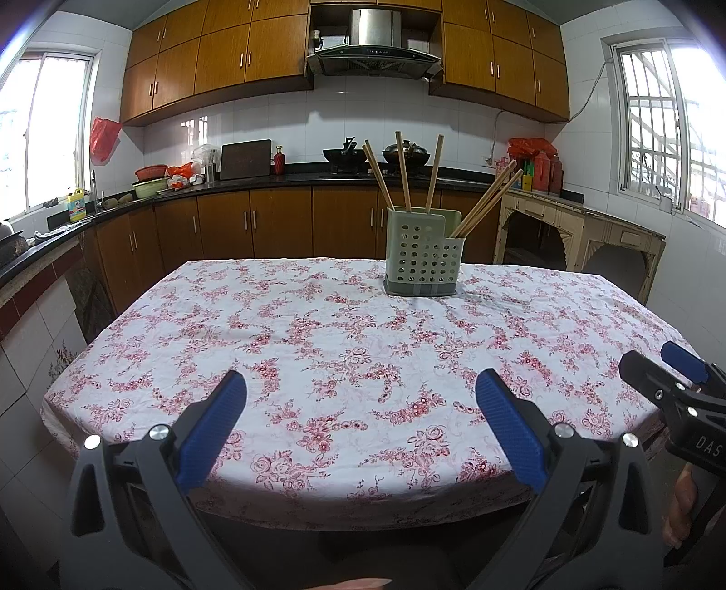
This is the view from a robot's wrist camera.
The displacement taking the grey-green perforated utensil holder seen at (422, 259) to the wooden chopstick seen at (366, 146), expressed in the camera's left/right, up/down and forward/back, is 90 mm left, 195 mm up and 20 mm back.
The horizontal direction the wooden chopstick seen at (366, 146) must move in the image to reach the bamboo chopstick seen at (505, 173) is right.
